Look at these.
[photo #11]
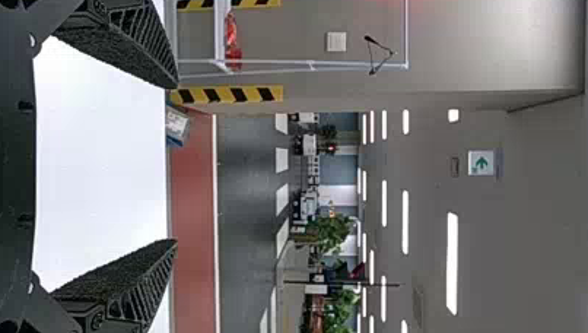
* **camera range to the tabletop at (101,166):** 0.43 m.
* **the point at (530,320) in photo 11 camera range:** 2.44 m.
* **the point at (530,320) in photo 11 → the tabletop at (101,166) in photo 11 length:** 3.16 m.
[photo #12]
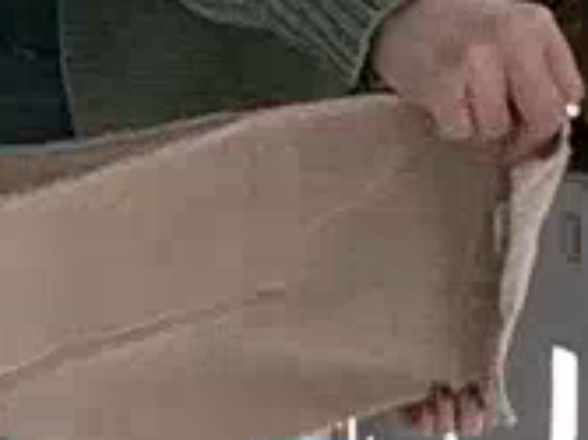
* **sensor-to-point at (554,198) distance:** 4.36 m.
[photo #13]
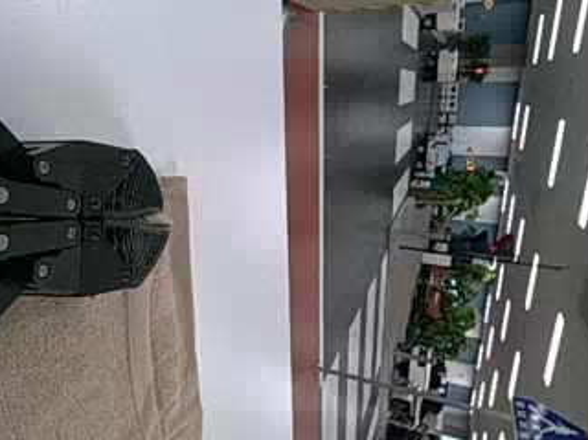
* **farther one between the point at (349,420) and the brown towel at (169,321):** The point at (349,420).
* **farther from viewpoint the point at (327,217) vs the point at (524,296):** The point at (524,296).
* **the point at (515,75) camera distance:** 12.57 m.
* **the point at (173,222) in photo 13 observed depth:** 0.24 m.
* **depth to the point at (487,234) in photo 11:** 3.09 m.
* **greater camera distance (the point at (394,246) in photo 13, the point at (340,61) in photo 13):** The point at (394,246) in photo 13.
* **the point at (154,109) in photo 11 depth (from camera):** 0.55 m.
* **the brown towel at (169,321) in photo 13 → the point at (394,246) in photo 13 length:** 6.82 m.
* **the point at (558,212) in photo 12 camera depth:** 4.33 m.
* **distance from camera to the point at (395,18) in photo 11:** 2.01 m.
